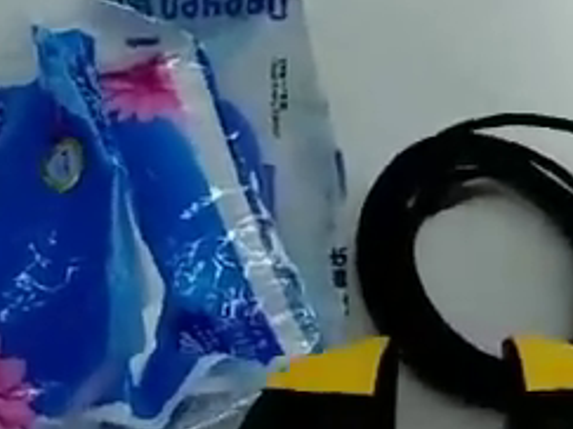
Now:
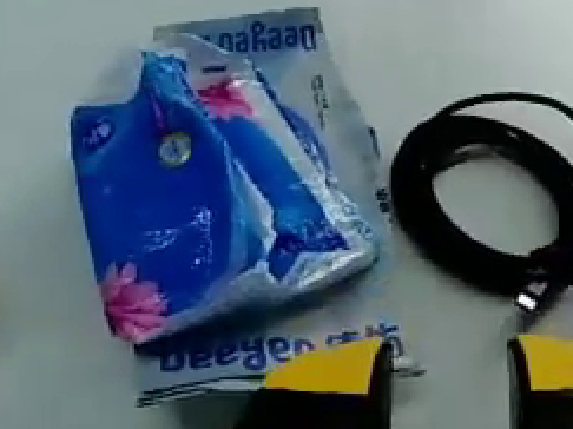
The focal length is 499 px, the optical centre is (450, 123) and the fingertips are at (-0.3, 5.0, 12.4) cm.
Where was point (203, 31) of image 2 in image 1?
out of view
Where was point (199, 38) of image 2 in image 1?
[122, 4]
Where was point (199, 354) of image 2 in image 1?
out of view
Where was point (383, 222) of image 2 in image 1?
[335, 301]
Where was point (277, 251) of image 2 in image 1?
[175, 338]
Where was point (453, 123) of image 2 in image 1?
[463, 144]
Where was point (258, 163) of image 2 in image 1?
[170, 194]
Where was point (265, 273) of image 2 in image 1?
[150, 375]
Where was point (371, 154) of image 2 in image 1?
[334, 189]
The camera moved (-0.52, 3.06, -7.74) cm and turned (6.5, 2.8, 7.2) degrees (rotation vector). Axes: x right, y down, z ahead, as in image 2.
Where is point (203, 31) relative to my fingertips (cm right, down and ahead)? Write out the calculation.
Same point in image 1: out of view, so can't triangulate
Depth ≈ 25.2 cm
Right of the camera ≈ -13.8 cm
Down from the camera ≈ -5.1 cm
From the fingertips = (right, down, depth) - fingertips = (-13.8, -5.1, 25.2) - (-0.3, 5.0, 12.4) = (-13.5, -10.1, 12.8) cm
Between the fingers? no
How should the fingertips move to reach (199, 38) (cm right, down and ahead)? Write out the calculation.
Same point in image 1: (122, 4)
Lens distortion: too large to triangulate
Depth ≈ 24.9 cm
Right of the camera ≈ -14.0 cm
Down from the camera ≈ -4.7 cm
From the fingertips = (right, down, depth) - fingertips = (-14.0, -4.7, 24.9) - (-0.3, 5.0, 12.4) = (-13.7, -9.7, 12.5) cm
Between the fingers? no
